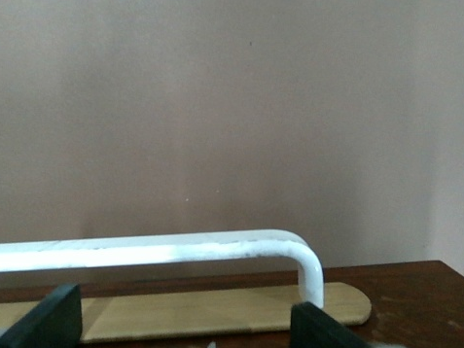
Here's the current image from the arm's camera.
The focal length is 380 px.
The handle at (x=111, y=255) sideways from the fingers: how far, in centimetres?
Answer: 3.3 cm left
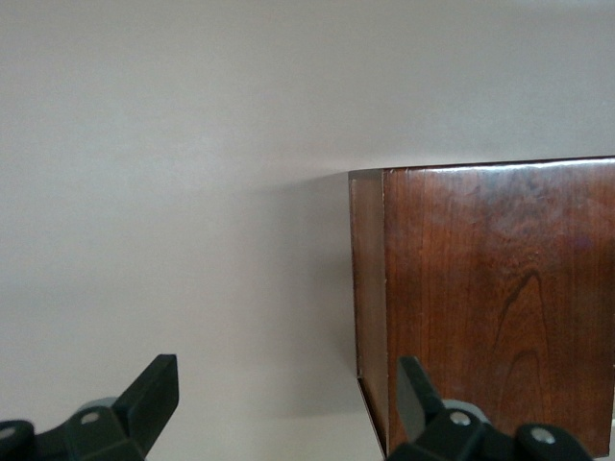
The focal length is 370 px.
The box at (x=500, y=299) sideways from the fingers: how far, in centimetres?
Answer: 21.1 cm right
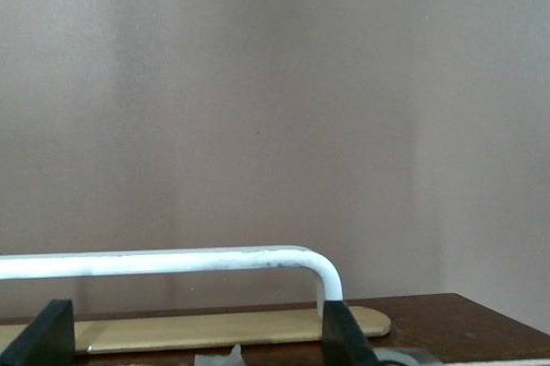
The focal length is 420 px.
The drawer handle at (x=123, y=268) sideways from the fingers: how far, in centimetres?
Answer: 3.0 cm left
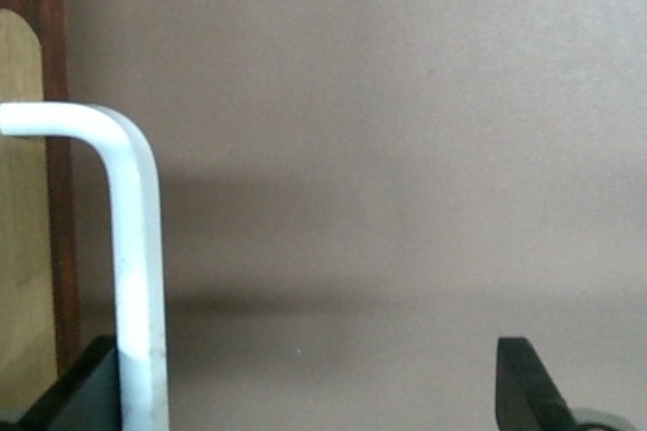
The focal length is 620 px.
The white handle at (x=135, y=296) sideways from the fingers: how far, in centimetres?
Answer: 3.8 cm left
